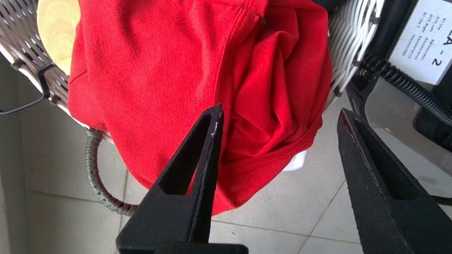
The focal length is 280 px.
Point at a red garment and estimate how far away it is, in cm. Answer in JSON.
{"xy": [188, 68], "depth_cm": 17.6}
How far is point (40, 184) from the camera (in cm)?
71.6
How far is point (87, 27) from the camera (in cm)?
17.4
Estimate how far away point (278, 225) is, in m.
0.884
